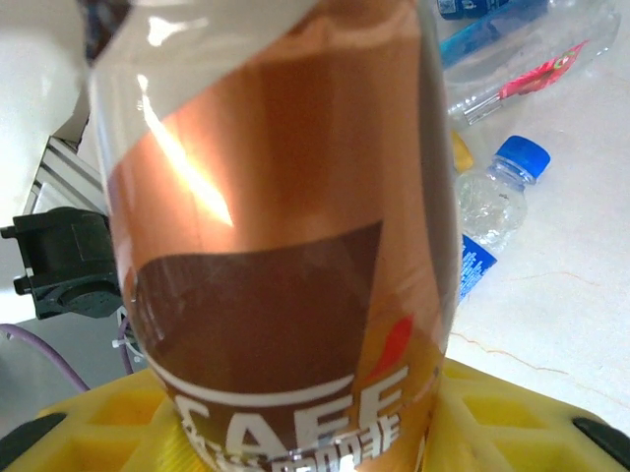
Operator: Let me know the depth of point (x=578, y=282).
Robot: 25.1 cm.
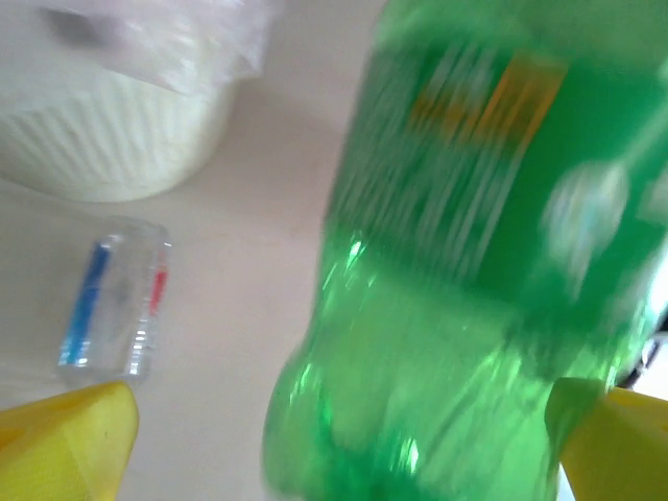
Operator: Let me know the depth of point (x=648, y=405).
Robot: 7.5 cm.
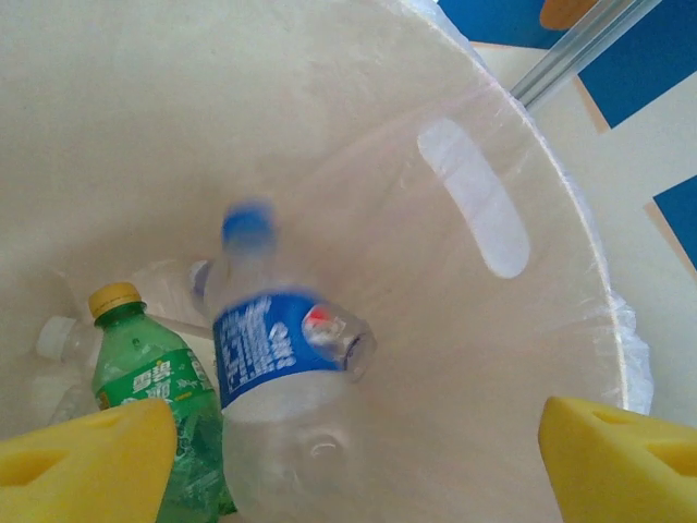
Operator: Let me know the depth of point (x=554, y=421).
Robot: 8.8 cm.
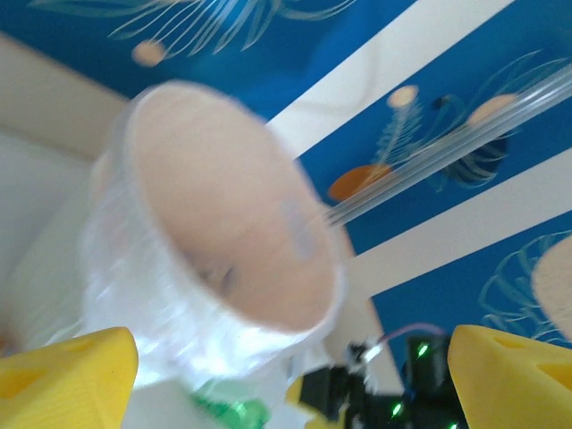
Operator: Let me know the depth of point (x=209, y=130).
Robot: 40.3 cm.
